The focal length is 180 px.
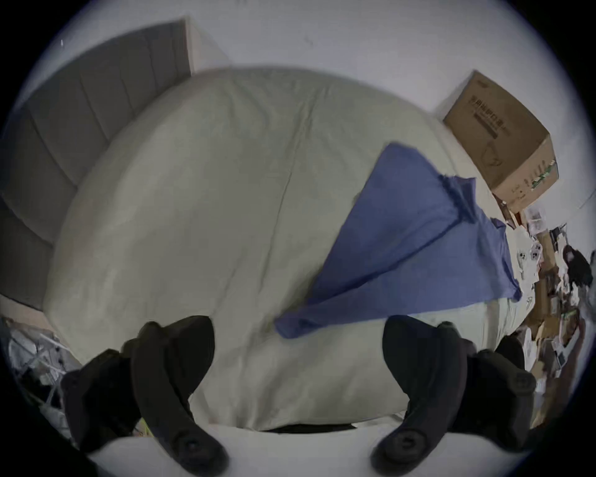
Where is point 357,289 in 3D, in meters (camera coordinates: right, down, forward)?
(0.069, 0.059, 0.194)

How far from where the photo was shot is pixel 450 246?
0.253 metres

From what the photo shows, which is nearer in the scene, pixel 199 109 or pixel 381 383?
pixel 381 383

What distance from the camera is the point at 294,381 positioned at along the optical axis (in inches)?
5.87

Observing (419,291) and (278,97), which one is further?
(278,97)

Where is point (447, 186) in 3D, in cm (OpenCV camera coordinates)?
(36.9, -13.0, 32.0)

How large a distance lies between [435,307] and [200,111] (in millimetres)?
625

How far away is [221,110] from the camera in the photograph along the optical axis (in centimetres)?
32.2

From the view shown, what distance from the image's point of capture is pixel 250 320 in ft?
0.555

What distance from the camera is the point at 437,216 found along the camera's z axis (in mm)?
275

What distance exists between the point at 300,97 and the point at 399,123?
335 mm

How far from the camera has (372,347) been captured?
17.5cm

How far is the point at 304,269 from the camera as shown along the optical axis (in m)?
0.202

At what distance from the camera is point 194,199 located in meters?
0.217

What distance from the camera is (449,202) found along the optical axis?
0.302m

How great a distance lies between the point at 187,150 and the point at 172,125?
0.461 feet

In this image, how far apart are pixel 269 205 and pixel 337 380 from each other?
9.17 inches

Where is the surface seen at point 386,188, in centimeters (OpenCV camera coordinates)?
(15.3, -8.9, 27.5)

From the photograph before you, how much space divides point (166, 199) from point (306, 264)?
0.224 m

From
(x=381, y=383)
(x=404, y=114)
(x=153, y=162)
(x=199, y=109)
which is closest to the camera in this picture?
(x=381, y=383)

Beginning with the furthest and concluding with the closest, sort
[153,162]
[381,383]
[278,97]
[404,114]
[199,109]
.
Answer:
[404,114], [278,97], [199,109], [153,162], [381,383]

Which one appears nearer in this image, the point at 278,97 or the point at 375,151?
the point at 375,151

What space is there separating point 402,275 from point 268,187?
0.225 metres
